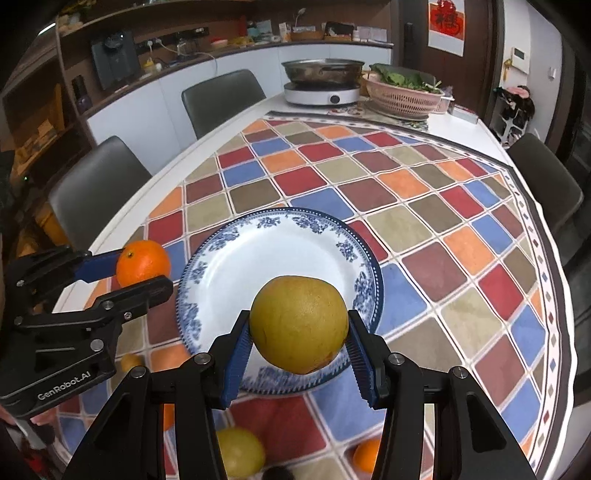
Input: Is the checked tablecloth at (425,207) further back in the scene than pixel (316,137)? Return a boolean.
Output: False
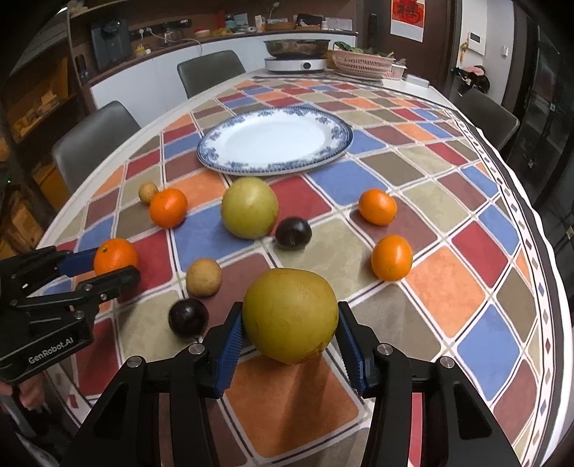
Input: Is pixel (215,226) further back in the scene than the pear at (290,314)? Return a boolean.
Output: True
